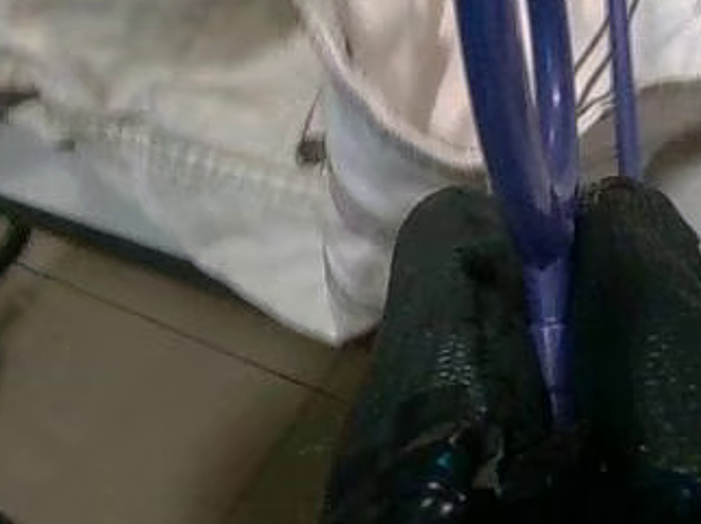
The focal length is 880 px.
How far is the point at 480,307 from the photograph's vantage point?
6.9 centimetres

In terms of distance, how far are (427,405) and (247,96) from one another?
0.680 ft

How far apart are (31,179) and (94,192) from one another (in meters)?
0.025

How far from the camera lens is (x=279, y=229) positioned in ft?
0.769

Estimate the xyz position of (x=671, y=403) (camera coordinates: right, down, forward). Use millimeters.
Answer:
(22, 10, 59)

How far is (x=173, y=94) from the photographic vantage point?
10.56 inches

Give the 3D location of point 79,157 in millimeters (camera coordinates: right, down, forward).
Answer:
(-80, -32, 275)

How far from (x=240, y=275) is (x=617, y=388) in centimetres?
17.5

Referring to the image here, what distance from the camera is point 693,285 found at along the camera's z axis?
7.0 centimetres

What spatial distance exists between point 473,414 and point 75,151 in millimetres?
240

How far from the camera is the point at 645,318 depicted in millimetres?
66

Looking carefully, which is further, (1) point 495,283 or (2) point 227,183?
(2) point 227,183

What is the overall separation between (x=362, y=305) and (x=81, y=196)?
3.87 inches

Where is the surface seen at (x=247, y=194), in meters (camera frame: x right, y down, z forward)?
(-0.027, -0.019, 0.244)

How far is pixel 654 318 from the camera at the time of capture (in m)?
0.066

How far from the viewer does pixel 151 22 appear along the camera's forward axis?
10.32 inches

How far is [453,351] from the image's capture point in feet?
0.213

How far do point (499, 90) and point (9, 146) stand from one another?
251 mm

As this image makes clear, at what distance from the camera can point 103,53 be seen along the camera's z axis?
270 millimetres
